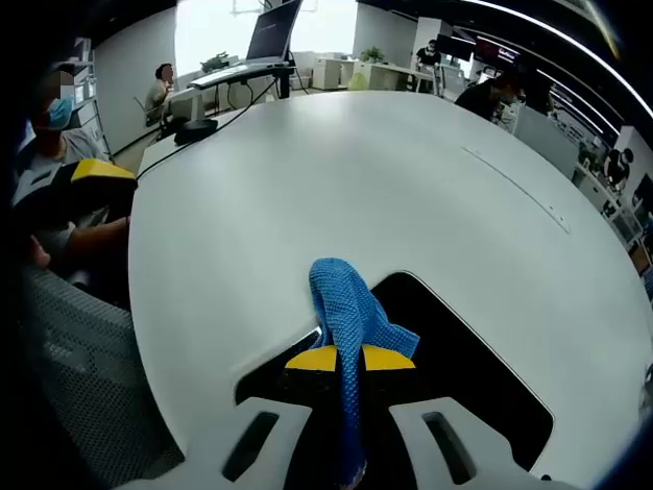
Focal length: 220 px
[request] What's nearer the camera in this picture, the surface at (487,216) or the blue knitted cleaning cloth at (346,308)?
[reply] The blue knitted cleaning cloth at (346,308)
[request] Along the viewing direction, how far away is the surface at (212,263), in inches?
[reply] Roughly 6.8in
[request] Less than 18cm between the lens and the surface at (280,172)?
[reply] No
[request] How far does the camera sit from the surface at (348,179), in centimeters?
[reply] Roughly 25.1cm
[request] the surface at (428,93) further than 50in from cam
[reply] Yes
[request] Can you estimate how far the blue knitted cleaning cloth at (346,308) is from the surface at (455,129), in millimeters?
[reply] Roughly 580mm
